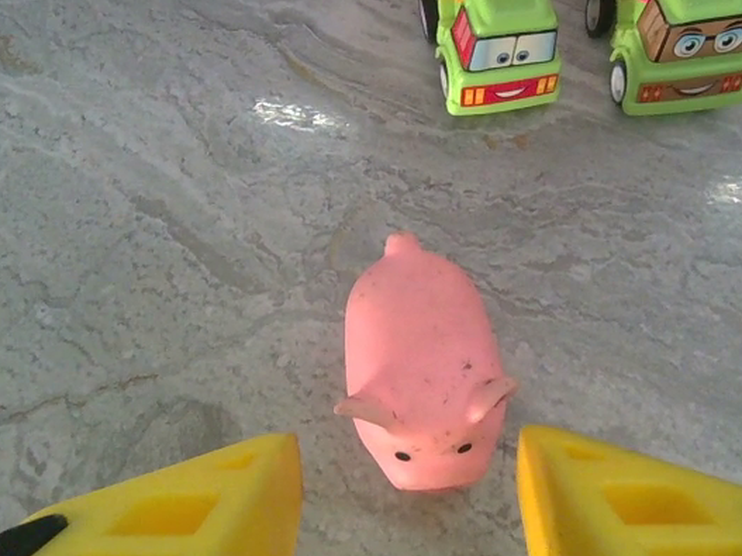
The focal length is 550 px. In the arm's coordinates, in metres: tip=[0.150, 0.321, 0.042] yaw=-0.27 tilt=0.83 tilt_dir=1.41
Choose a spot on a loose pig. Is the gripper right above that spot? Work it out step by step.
Loose pig: pixel (423, 375)
Spot straight below the gripper: (411, 456)
Gap right in the picture ≈ 0.003 m
Gap up in the picture ≈ 0.013 m
Picture right, in the arm's axes = (cos(yaw), sin(yaw)) = (cos(-0.27), sin(-0.27)) = (0.964, -0.267)
Picture up, in the arm's axes = (-sin(yaw), cos(yaw)) = (0.267, 0.964)
Move = gap right · picture right + gap up · picture up = 0.003 · (0.964, -0.267) + 0.013 · (0.267, 0.964) = (0.006, 0.012) m
Target = tip + move = (0.150, 0.321) + (0.006, 0.012) = (0.156, 0.333) m
Distance to move = √(0.006² + 0.012²) = 0.013 m
Lined up (within 0.02 m)? 0.013 < 0.02, so yes
